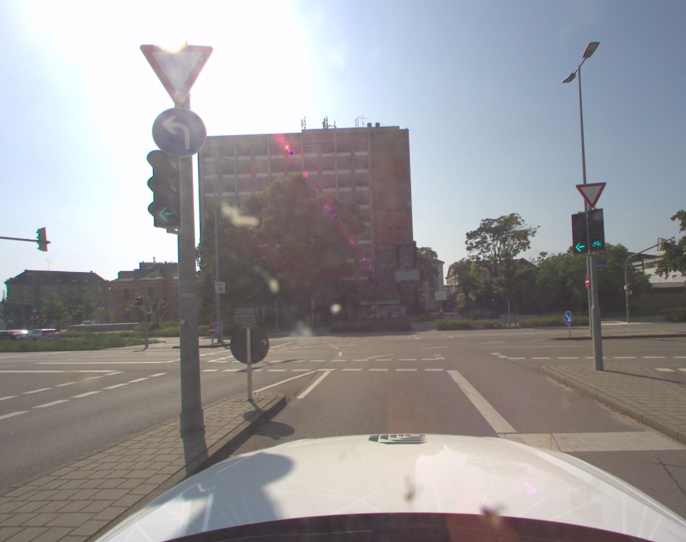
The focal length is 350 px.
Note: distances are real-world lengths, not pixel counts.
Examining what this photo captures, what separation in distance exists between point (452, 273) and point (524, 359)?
60.9m

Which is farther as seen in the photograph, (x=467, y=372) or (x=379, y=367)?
(x=379, y=367)

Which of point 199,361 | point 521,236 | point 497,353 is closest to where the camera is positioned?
point 497,353

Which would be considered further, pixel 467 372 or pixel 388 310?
pixel 388 310

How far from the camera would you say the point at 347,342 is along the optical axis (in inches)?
768

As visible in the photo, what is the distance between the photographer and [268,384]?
7391 mm

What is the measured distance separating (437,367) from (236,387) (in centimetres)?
464

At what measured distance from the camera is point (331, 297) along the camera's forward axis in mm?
44018

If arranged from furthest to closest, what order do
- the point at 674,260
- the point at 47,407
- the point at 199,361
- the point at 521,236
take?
the point at 521,236
the point at 674,260
the point at 199,361
the point at 47,407

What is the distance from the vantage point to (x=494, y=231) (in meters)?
55.5

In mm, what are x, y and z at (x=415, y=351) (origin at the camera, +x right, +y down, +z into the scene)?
(2642, 2879, 12161)

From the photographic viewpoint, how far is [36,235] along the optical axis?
64.1 ft

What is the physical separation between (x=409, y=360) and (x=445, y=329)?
65.7ft

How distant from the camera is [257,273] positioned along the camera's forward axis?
4128 centimetres

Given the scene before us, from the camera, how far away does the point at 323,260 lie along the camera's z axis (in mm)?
46090

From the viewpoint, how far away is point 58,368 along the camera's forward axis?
13619 millimetres

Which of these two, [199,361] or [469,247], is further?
[469,247]

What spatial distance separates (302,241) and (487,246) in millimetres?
32449

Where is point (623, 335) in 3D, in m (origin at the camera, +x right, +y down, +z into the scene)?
(11.99, 2.67, 13.08)

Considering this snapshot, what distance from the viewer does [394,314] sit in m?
40.7

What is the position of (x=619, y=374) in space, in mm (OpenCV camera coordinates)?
(5167, 1888, 5678)

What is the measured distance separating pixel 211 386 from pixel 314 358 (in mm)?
4397

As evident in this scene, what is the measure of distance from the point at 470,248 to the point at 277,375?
53.5 metres
